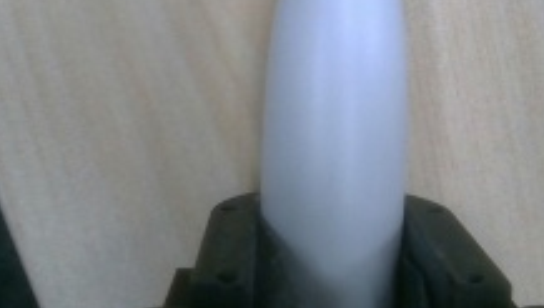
[request] What is the distance between the camera and the surface at (x=362, y=36)?
[reply] 8.6 cm
[request] As seen in the photo, which lies farther from the camera: the electric toothbrush seen at (x=334, y=136) or the surface at (x=527, y=76)?
[reply] The surface at (x=527, y=76)
[request] What's the z-distance of the surface at (x=357, y=56) from the camera?
[reply] 8.6 cm
[request] Compute the norm of the vector from the electric toothbrush seen at (x=334, y=136) to the surface at (x=357, y=56).
[reply] 1.3 cm
[request] Let me know the depth of the surface at (x=23, y=151).
[reply] 12.2 cm
[request] In this photo, does the surface at (x=189, y=184) lie less than 6 cm from the point the shot was taken from?
[reply] Nope
[request] the depth at the surface at (x=124, y=199)?
[reply] 12.4 cm
